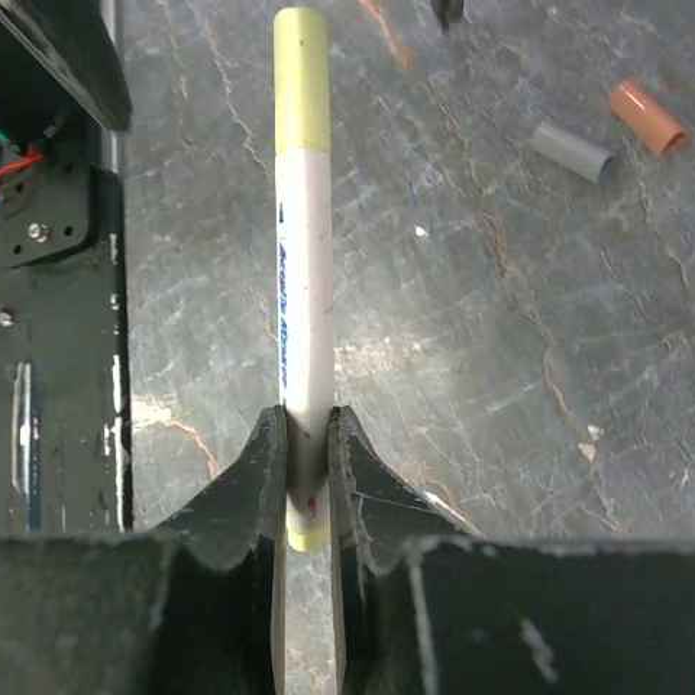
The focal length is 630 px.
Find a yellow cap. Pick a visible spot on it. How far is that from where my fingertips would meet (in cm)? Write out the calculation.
Where the fingertips would meet: at (311, 420), depth: about 15.0 cm
Yellow cap: at (301, 42), depth: about 13.5 cm
Forward = object depth - fingertip depth = 13.5 - 15.0 = -1.5 cm
Right of the fingertips: about -0.2 cm
Down from the fingertips: about -8.3 cm
Straight-line distance = sqrt(forward^2 + right^2 + down^2) = sqrt((-1.5)^2 + (-0.2)^2 + (-8.3)^2) = 8.4 cm
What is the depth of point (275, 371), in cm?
28.5
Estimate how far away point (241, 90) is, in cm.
32.4
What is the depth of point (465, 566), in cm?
3.3
